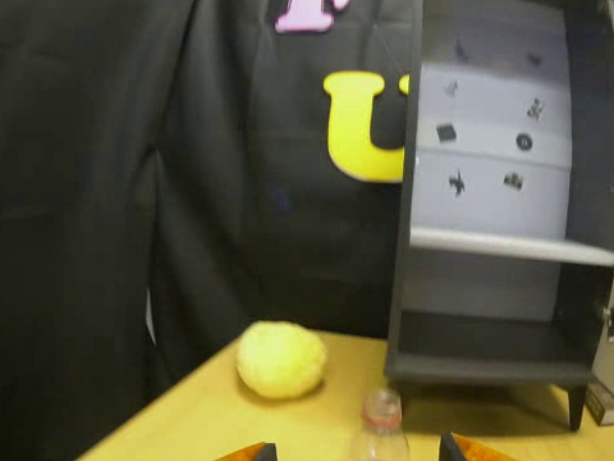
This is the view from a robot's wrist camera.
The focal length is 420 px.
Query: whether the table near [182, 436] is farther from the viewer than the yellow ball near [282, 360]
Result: nope
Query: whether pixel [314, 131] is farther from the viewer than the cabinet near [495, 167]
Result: yep
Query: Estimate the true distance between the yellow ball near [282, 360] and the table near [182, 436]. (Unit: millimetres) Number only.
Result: 218
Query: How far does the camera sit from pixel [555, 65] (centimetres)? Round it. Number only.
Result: 69
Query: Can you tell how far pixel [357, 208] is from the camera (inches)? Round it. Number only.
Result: 41
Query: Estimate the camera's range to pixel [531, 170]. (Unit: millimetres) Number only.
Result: 742
